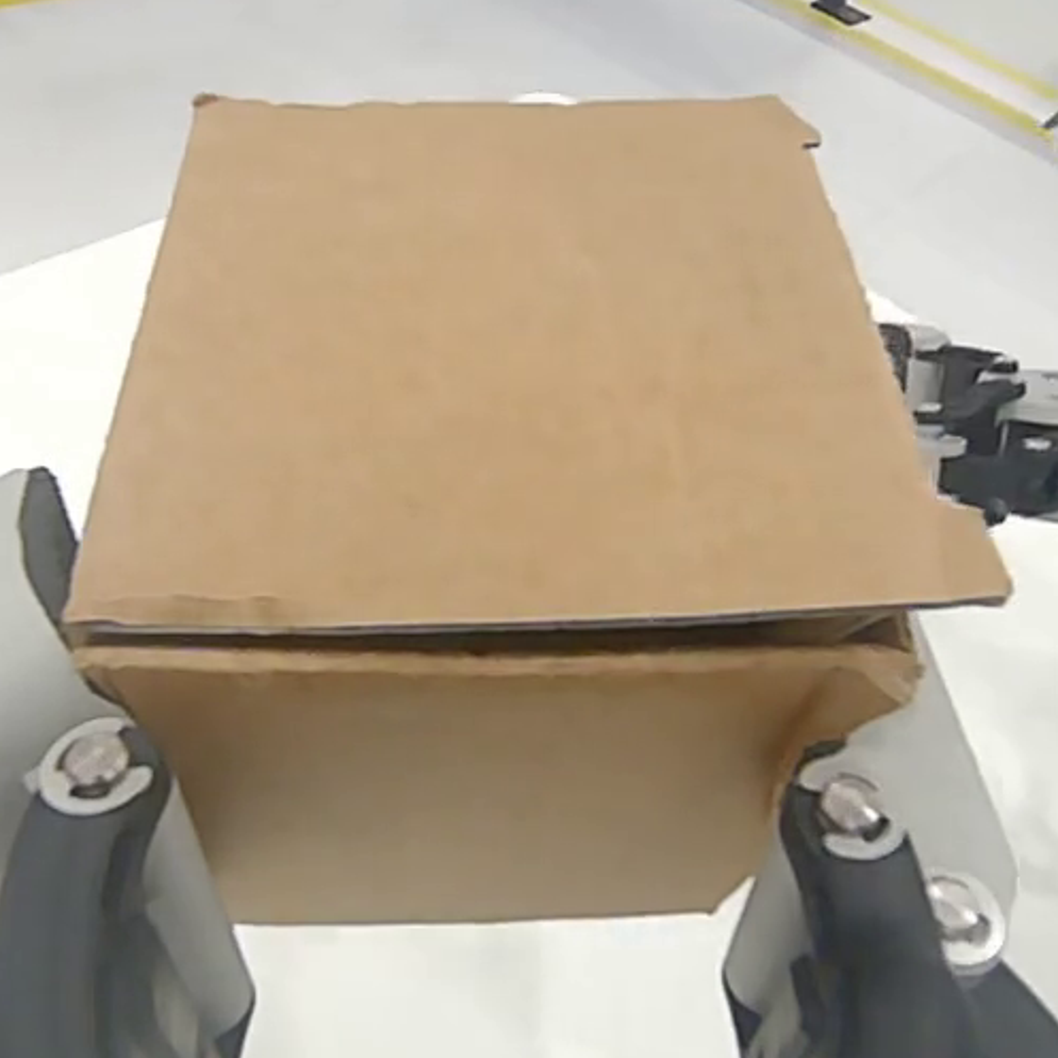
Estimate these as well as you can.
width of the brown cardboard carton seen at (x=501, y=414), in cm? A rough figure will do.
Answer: 8 centimetres
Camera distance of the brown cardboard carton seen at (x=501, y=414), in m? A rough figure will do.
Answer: 0.10 metres
